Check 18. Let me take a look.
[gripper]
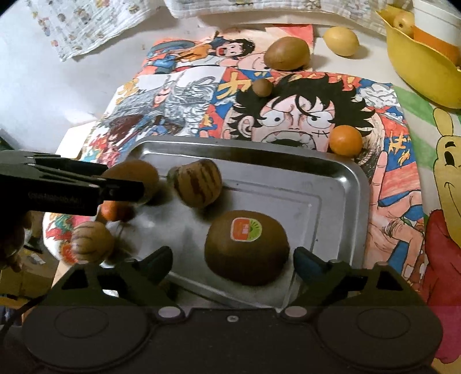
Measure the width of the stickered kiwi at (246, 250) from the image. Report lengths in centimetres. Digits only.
6.4
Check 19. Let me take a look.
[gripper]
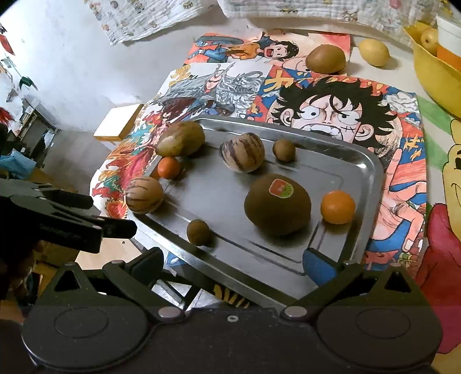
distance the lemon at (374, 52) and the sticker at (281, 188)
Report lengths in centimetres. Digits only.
33.6
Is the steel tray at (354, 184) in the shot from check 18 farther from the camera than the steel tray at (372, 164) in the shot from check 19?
No
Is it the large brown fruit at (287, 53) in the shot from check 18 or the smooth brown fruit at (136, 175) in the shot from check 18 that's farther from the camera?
large brown fruit
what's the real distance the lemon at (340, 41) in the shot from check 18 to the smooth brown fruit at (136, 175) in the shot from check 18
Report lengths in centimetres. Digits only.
36.2
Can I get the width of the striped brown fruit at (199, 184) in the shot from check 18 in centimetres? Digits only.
4.5
